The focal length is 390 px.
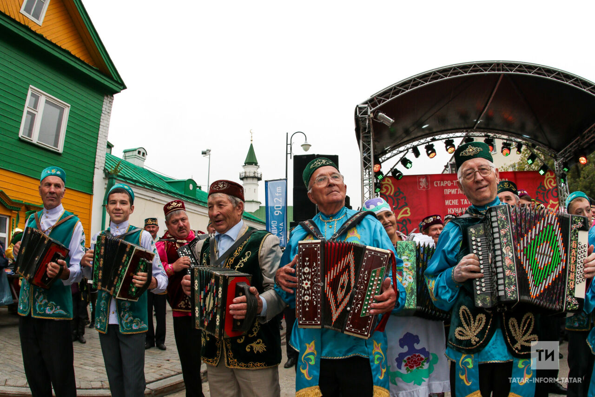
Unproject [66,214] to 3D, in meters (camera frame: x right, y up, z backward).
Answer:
(-2.29, -0.16, -3.87)

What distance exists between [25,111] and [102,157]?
251 cm

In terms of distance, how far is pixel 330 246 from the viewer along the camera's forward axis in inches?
88.0

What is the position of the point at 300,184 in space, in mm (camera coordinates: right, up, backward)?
(67, 376, -10148)

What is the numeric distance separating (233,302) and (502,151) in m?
11.7

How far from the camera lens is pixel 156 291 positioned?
3621 mm

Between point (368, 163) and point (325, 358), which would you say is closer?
point (325, 358)

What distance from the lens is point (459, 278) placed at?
2285 mm

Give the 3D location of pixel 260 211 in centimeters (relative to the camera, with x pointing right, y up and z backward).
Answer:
(-537, -187, -5584)

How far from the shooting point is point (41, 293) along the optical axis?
11.7 ft

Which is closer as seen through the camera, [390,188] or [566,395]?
[566,395]

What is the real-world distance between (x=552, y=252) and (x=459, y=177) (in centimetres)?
71

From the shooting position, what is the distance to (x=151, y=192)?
1588cm

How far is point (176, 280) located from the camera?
4719mm

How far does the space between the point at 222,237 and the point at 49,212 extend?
204 cm

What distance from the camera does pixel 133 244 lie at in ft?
10.9

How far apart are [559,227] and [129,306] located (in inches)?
130

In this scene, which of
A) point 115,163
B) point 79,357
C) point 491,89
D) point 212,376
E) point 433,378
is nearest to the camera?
point 212,376

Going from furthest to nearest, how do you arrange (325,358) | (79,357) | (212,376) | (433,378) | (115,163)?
(115,163), (79,357), (433,378), (212,376), (325,358)

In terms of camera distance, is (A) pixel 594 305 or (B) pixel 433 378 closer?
(A) pixel 594 305

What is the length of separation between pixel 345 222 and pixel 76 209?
1068 centimetres

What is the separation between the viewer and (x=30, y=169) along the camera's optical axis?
31.9 ft

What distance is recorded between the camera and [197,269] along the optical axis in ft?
8.95
